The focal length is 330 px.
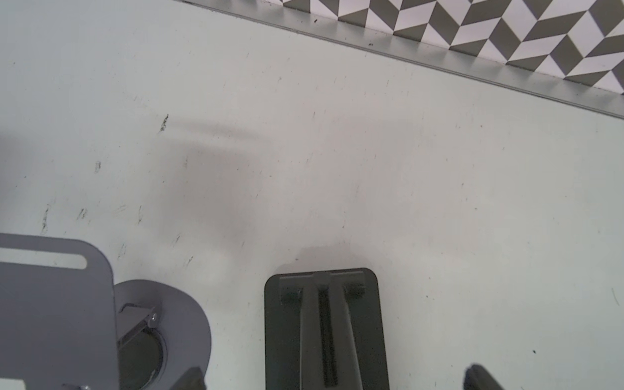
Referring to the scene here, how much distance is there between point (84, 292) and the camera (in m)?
0.122

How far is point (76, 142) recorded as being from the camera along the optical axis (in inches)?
9.56

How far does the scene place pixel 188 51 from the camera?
0.880ft

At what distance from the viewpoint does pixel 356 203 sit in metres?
0.235

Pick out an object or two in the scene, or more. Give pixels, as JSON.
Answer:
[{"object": "phone stand", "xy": [325, 323]}]

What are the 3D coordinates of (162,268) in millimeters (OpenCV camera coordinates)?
(-96, 45, 218)

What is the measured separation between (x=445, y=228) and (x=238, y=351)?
15.6 cm

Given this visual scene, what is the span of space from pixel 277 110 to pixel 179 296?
140mm

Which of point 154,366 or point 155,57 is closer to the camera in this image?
point 154,366

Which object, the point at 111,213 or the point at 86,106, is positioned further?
the point at 86,106

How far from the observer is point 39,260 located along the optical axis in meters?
0.218

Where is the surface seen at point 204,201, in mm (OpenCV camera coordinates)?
(-73, 5, 232)

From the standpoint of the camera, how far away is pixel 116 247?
0.221 metres

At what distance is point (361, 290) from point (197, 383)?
0.131m

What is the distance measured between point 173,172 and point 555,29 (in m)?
0.302

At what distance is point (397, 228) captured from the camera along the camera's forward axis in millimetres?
230

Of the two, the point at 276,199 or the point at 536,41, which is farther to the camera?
the point at 536,41

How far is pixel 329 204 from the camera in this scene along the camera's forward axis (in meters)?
0.234
